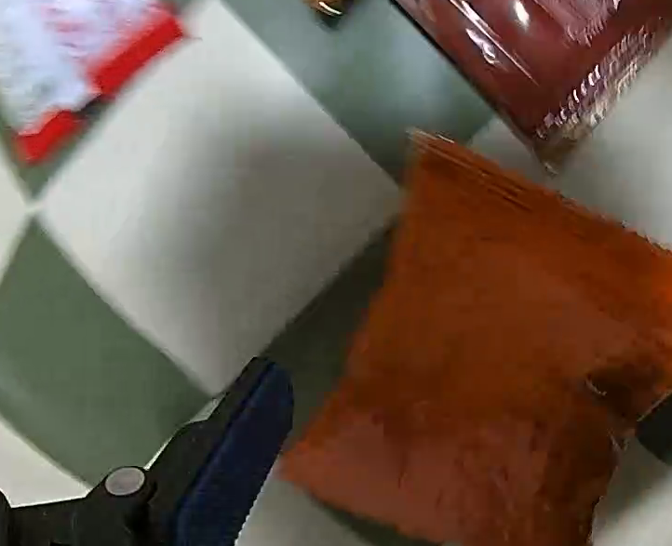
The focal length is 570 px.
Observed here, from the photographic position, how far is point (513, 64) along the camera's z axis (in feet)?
0.355

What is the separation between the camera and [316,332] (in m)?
0.131

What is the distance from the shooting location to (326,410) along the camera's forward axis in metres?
0.136

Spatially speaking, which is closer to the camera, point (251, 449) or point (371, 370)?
point (251, 449)

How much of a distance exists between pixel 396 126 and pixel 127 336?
85mm

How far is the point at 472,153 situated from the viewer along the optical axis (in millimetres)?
114

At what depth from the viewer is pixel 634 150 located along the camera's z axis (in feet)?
0.345

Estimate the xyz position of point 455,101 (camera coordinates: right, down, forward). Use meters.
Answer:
(0.024, -0.036, 0.114)

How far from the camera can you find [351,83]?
0.116 metres

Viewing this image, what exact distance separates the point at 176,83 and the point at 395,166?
0.054 m

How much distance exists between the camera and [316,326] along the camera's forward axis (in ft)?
0.428

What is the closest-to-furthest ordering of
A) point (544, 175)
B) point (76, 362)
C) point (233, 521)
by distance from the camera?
point (233, 521) → point (544, 175) → point (76, 362)

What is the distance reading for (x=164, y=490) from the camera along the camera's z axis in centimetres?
8.0

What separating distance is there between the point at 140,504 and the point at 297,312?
6.3 centimetres

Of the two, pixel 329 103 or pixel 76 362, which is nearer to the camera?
pixel 329 103

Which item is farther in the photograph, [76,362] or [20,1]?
[76,362]

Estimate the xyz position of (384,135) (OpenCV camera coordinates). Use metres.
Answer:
(0.010, -0.029, 0.117)

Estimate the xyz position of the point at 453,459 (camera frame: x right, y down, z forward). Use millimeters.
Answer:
(26, 44, 129)

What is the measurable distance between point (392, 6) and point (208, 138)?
0.049 m

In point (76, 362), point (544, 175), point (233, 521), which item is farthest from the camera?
point (76, 362)

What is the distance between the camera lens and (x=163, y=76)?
123 millimetres

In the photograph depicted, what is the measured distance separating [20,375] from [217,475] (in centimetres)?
10.2
